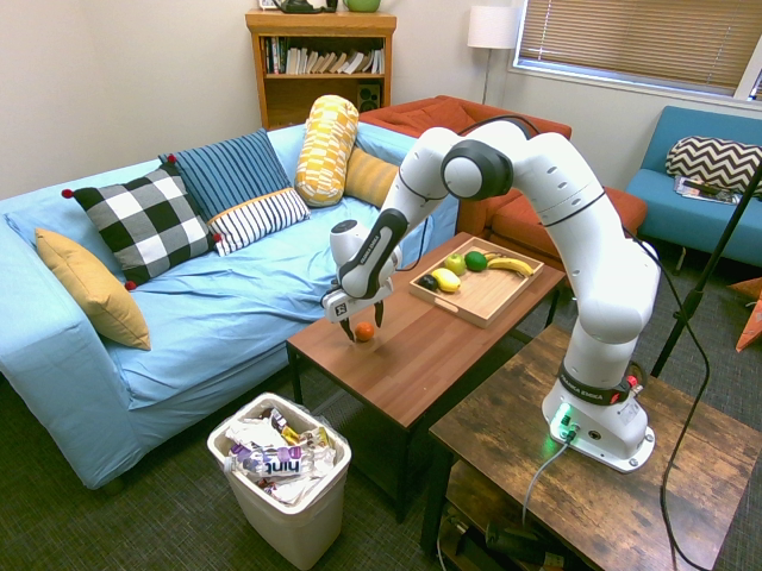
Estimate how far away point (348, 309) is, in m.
1.238
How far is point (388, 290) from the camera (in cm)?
128.7
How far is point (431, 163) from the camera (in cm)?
88.0
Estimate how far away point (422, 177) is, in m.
0.902
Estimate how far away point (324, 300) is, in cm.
120.0
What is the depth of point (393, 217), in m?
0.943
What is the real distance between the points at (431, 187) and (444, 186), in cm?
2.6
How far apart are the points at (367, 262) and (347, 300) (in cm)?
23.6
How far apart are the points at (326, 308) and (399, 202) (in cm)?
39.1
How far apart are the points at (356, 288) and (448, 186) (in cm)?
30.4
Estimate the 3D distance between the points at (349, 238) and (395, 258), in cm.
12.0
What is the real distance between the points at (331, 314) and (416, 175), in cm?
46.3
